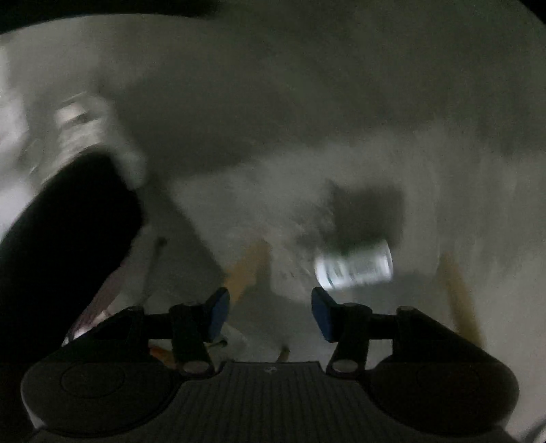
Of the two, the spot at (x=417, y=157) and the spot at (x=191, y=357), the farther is the spot at (x=417, y=157).
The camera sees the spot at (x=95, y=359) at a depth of 0.05 m.
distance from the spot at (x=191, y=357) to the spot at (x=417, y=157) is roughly 0.18 m
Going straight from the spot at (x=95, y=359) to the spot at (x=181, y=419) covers 0.03 m.
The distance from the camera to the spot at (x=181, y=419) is 0.04 m.
